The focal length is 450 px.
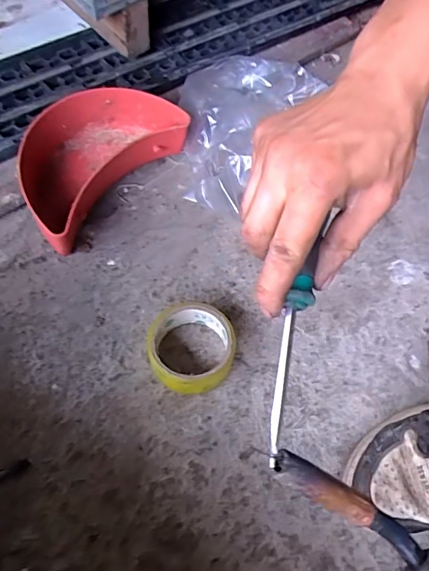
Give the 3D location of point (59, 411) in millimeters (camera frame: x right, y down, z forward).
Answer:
(-167, 136, 482)

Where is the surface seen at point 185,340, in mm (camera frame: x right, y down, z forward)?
(-34, 66, 534)

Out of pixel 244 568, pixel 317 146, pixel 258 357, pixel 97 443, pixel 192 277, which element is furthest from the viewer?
pixel 192 277

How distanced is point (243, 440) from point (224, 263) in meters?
0.227

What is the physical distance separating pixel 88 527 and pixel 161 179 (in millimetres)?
452

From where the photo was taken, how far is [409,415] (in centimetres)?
47.1

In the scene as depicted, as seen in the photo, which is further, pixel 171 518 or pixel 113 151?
pixel 113 151

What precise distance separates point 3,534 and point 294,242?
0.395m

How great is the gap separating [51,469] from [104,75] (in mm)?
568

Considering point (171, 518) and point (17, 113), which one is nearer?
point (171, 518)

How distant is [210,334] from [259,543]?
224mm

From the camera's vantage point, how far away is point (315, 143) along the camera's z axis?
237mm

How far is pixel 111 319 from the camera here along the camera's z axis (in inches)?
21.35

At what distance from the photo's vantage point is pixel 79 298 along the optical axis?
553mm

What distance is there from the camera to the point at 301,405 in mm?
500

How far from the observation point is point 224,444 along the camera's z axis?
47.7cm

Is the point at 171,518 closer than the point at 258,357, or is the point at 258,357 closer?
the point at 171,518

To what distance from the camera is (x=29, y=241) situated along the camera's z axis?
584 millimetres

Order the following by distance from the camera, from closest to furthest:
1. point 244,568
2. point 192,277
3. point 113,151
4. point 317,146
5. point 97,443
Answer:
point 317,146 → point 244,568 → point 97,443 → point 192,277 → point 113,151

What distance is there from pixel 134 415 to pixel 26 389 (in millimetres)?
123

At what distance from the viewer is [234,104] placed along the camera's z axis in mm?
643

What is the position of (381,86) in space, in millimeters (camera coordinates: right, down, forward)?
(92, -110, 247)

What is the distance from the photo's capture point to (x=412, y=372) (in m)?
0.528
